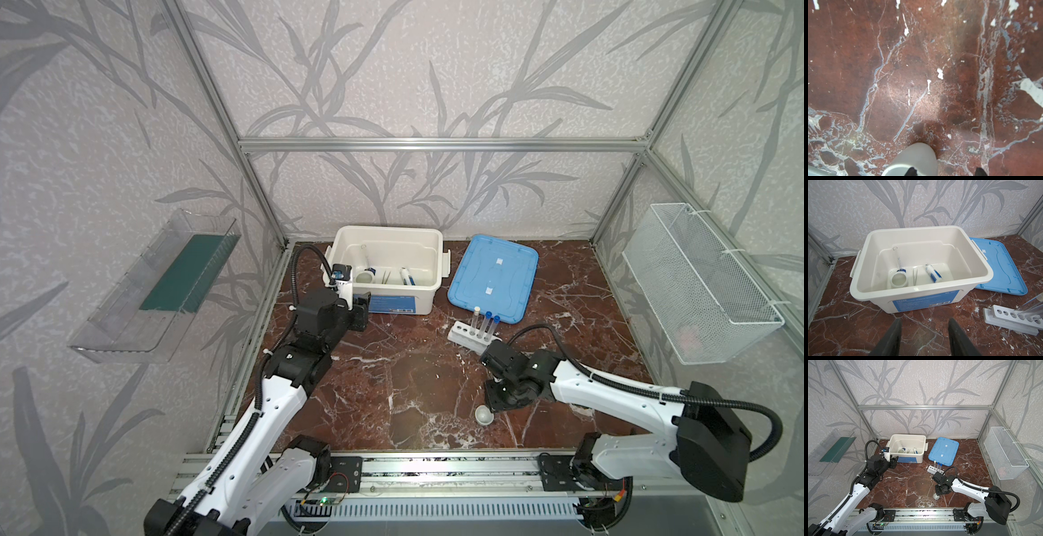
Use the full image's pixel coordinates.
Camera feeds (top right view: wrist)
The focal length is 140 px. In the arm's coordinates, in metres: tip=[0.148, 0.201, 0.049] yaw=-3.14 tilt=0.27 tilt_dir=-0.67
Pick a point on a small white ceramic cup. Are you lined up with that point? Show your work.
Small white ceramic cup: pixel (926, 163)
Going straight down, the gripper lands at: (951, 136)
Error right in the image ~ -0.016 m
Error up in the image ~ -0.008 m
Image right, in the arm's axes = (cos(yaw), sin(yaw)) = (cos(-3.14), sin(-3.14)) = (-1.000, -0.002)
Image up, in the arm's axes = (-sin(yaw), cos(yaw)) = (0.002, -1.000)
Move = error right * image right + error up * image up = -0.016 * (-1.000, -0.002) + (-0.008) * (0.002, -1.000) = (0.016, 0.008) m
Target = tip + move = (0.148, 0.201) + (0.016, 0.008) = (0.164, 0.209) m
Length of the move = sqrt(0.016**2 + 0.008**2) = 0.018 m
Lined up (within 0.02 m)? 0.018 < 0.02, so yes
